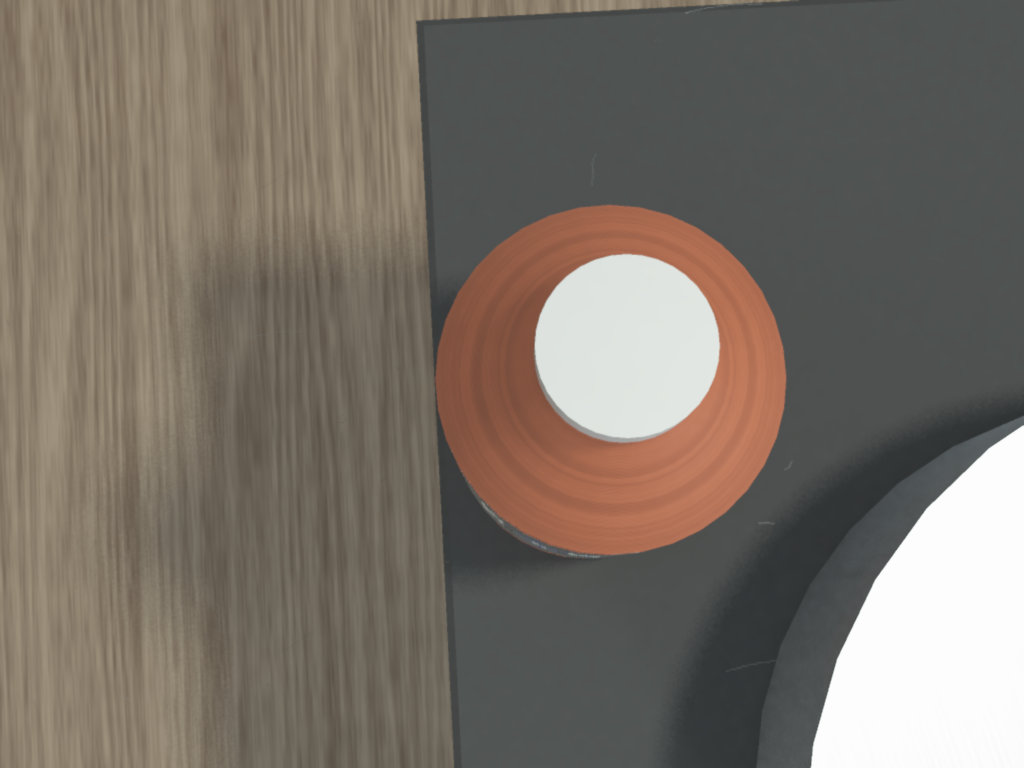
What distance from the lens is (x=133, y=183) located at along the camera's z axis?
1328 mm

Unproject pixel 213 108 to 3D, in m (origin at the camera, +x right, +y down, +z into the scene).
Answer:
(-0.183, -0.169, 1.332)

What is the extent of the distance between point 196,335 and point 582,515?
3.099ft

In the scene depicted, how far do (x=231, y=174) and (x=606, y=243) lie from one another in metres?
0.957

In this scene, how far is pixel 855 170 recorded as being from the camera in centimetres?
55.6

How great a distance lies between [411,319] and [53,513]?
245mm

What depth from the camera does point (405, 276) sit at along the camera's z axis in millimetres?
1323

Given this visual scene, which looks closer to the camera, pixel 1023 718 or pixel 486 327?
pixel 486 327

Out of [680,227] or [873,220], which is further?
[873,220]

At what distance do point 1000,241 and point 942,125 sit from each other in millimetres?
33

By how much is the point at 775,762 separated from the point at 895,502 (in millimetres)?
66

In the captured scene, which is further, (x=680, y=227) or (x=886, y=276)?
(x=886, y=276)

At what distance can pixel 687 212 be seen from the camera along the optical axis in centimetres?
55.5

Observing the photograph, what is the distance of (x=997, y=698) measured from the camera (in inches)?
21.24

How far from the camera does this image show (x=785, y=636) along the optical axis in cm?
54.4

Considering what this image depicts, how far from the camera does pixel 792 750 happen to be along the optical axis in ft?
1.527

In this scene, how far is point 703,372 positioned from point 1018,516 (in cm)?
21.5

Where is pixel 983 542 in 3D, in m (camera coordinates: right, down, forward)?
(0.118, 0.040, 0.543)

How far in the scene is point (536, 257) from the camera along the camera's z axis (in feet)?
1.313

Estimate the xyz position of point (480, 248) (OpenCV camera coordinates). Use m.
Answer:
(-0.008, -0.035, 0.554)

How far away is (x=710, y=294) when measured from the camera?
1.286 ft
